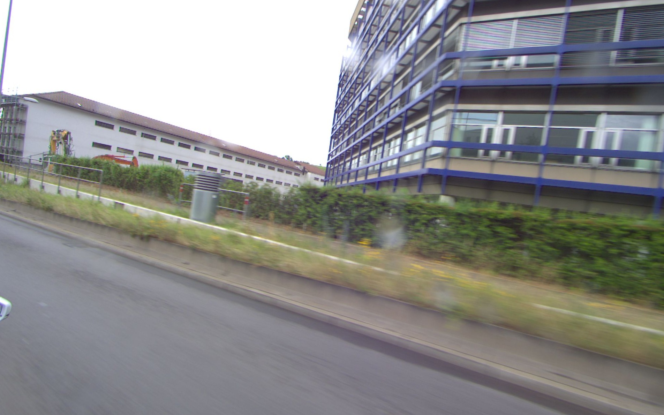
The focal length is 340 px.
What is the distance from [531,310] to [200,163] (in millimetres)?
74543

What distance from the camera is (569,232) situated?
9.46 meters

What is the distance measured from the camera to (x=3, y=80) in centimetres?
1812

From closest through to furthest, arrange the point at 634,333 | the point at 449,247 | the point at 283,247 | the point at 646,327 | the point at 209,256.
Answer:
1. the point at 634,333
2. the point at 646,327
3. the point at 209,256
4. the point at 283,247
5. the point at 449,247

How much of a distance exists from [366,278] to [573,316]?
120 inches

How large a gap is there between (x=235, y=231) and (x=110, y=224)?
3.33 metres

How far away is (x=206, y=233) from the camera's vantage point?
8.57 m

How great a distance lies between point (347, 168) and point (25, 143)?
45.2 metres

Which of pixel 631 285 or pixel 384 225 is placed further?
pixel 384 225

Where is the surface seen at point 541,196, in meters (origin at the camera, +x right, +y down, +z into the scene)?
(8.61, -0.44, 14.12)

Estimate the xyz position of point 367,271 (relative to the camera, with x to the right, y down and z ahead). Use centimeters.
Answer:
(63, 112, 617)

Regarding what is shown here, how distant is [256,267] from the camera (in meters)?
6.42

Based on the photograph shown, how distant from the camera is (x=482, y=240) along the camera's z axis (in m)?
10.6

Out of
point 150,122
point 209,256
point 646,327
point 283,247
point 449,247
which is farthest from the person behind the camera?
point 150,122

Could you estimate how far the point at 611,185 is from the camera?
1274cm

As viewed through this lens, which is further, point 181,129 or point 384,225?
point 181,129

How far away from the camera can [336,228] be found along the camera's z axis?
1344cm

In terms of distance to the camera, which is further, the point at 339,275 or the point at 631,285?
the point at 631,285

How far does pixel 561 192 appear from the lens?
45.2 ft

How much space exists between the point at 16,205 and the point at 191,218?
7571mm

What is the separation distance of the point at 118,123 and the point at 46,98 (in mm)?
9468

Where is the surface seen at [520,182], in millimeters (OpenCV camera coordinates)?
(7555, -977, 13770)

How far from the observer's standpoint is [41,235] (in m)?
9.54
